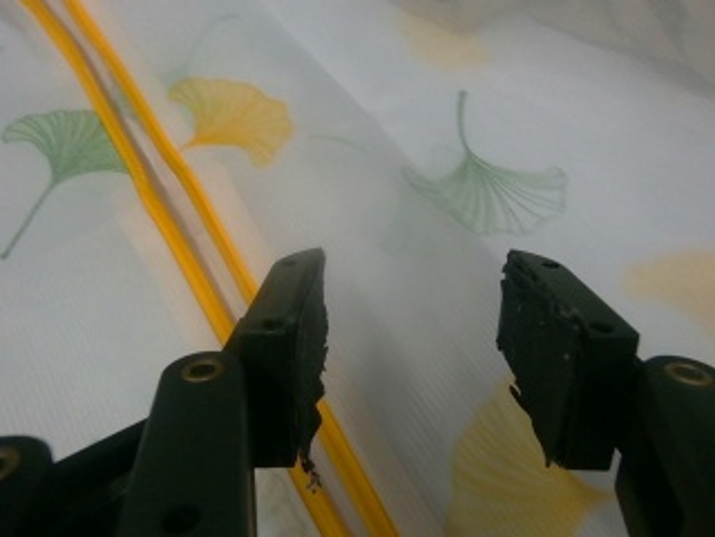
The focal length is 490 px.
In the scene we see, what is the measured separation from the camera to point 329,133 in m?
0.174

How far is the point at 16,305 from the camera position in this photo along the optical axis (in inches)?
5.64

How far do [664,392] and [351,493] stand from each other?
79 mm

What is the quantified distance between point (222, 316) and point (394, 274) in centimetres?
5.2

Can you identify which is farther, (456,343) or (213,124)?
(213,124)

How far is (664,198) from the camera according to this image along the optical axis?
0.159 m

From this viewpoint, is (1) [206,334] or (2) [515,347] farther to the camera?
(1) [206,334]

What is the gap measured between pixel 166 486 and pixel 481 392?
0.095 metres

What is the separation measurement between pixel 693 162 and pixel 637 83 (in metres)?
0.040

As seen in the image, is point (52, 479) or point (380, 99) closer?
point (52, 479)

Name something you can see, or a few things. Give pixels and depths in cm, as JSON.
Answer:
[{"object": "orange zipper", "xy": [170, 189], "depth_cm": 16.2}]

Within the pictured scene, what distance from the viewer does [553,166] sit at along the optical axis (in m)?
0.166

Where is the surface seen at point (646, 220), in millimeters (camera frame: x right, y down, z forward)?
(94, -16, 155)

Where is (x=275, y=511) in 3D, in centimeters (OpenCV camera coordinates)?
(-1.9, 5.8, 11.6)

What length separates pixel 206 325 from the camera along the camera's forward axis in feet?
0.457

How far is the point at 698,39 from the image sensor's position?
196 millimetres

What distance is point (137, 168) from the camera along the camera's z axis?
0.544ft

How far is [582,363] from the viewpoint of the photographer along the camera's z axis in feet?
0.229
